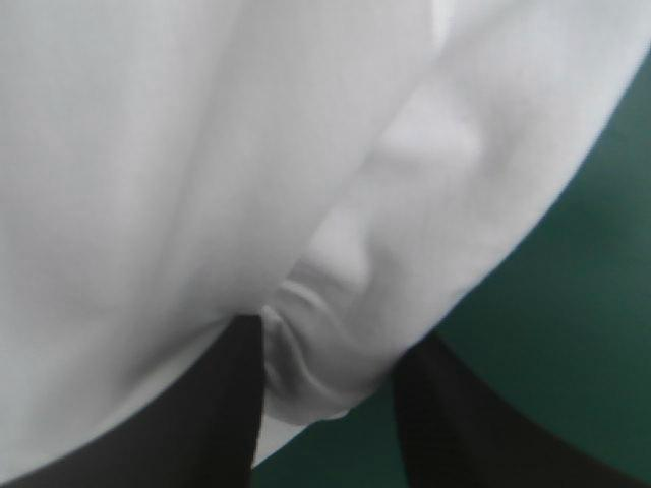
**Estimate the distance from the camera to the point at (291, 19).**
Around 9.8 cm

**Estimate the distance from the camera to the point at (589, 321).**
Around 11.1 cm

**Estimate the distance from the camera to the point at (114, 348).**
Around 12.9 cm

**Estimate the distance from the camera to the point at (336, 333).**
Around 12.0 cm

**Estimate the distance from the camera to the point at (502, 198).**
Around 10.8 cm

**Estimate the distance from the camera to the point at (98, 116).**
Around 10.2 cm

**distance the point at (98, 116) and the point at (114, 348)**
Around 6.0 cm

